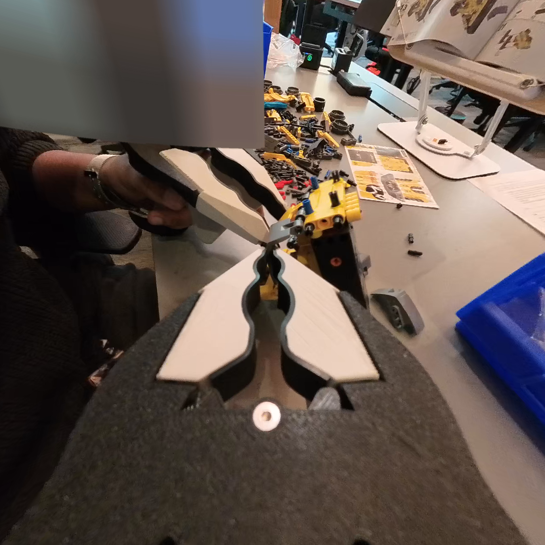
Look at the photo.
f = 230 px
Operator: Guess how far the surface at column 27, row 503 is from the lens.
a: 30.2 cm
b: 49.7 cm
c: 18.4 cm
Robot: c
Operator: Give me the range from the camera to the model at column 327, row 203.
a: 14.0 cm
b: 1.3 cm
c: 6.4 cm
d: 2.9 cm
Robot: a
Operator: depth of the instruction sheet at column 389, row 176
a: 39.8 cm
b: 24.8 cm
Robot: a
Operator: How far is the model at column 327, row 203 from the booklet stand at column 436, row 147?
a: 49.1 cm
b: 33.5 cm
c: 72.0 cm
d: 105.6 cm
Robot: a
